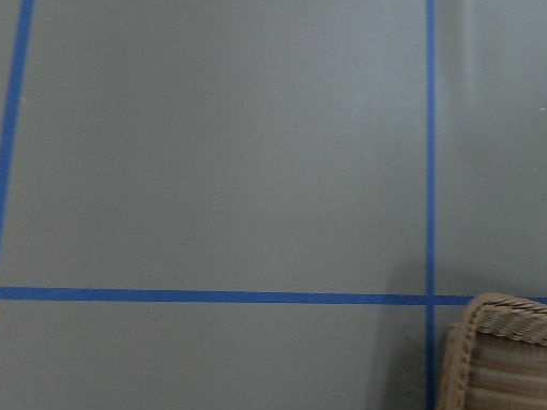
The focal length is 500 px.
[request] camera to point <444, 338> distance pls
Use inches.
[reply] 19.6 in or so.
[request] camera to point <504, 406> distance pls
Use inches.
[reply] 19.7 in or so.
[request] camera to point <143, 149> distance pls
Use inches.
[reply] 17.7 in or so.
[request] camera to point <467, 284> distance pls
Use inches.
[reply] 20.5 in or so.
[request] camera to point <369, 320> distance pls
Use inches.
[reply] 18.9 in or so.
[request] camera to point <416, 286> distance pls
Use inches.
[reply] 19.8 in or so.
